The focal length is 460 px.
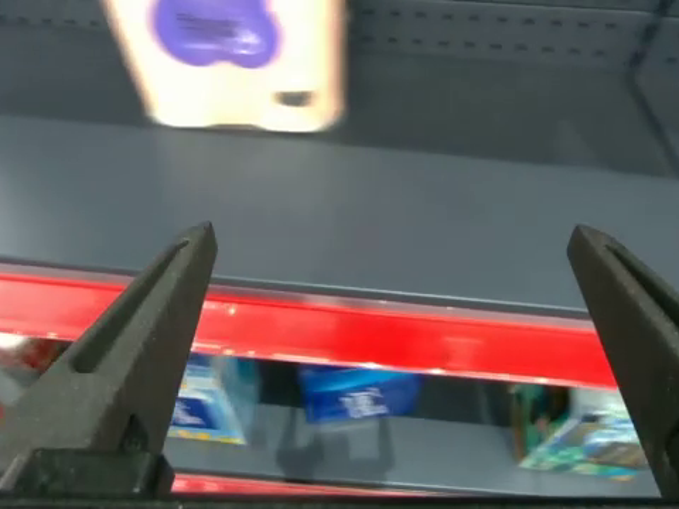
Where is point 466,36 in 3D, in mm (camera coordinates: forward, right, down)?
(434, 121, -208)

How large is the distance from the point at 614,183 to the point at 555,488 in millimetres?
443

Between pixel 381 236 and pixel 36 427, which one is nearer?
pixel 36 427

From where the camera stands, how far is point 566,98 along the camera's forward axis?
0.400 m

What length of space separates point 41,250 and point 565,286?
320mm

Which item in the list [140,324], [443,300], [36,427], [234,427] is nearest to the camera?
[36,427]

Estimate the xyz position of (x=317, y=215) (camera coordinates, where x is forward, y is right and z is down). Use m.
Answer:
(0.309, -0.013, -0.026)

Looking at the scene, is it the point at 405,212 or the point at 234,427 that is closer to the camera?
the point at 405,212

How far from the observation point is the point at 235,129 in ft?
1.189

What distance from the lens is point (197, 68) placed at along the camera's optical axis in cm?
32.4

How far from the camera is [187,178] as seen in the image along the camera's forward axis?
333 mm

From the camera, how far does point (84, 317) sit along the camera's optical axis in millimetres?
278

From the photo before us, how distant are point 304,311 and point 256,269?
39 millimetres

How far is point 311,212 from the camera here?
1.020ft

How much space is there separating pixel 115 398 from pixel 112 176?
29.9cm

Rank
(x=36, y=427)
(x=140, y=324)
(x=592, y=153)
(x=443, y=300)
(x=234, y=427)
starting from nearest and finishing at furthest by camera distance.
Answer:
1. (x=36, y=427)
2. (x=140, y=324)
3. (x=443, y=300)
4. (x=592, y=153)
5. (x=234, y=427)

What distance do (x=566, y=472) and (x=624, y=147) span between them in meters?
0.440

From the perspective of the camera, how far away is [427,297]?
10.48 inches

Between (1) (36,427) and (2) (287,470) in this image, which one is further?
(2) (287,470)

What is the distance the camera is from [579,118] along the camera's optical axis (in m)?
0.383

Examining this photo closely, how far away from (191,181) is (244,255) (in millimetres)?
81

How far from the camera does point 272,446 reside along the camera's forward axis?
2.024ft

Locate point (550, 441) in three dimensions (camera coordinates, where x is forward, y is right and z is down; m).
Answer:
(0.513, 0.240, 0.212)
